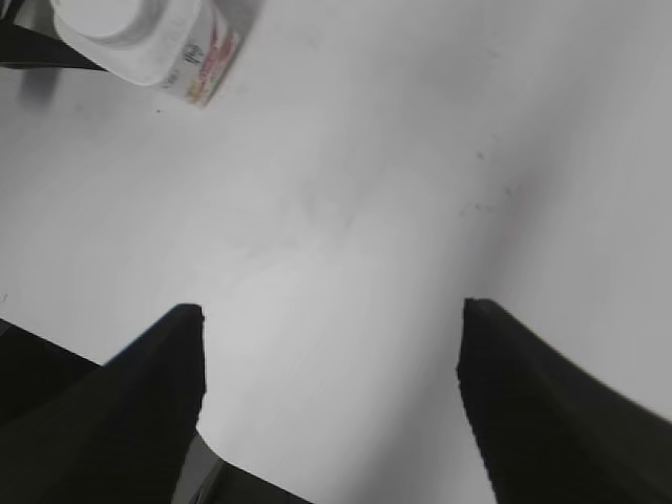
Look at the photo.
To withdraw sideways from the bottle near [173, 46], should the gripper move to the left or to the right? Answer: right
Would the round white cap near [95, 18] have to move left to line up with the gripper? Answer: No.
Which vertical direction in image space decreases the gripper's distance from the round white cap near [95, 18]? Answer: up
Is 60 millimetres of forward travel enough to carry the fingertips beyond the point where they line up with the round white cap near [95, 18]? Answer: No.
